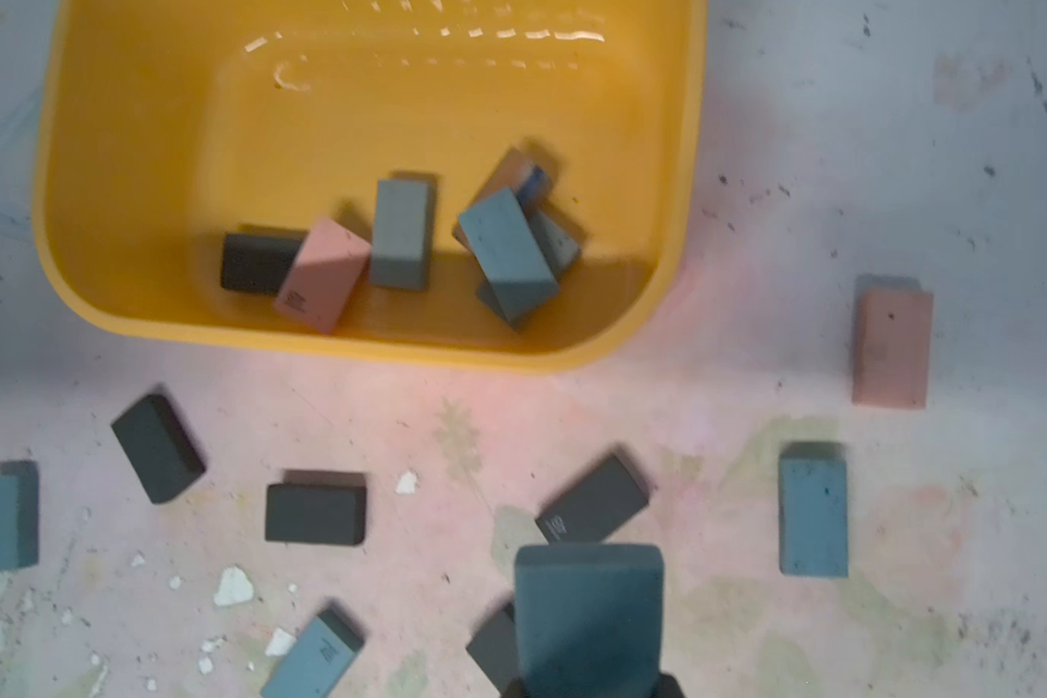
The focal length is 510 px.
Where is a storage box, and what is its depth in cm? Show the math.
Position in the image: (48, 194)
Endpoints: (37, 153), (696, 153)
Apparent size = 696 - 37 = 659 px
Real size ≈ 24.3 cm
Depth = focal length × real size / apparent size = 510 × 24.3 / 659 = 18.8 cm
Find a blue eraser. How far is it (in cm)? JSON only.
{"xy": [587, 612], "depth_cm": 8.4}
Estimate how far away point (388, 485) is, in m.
0.240
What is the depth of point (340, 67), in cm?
24.8
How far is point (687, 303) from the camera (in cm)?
22.6
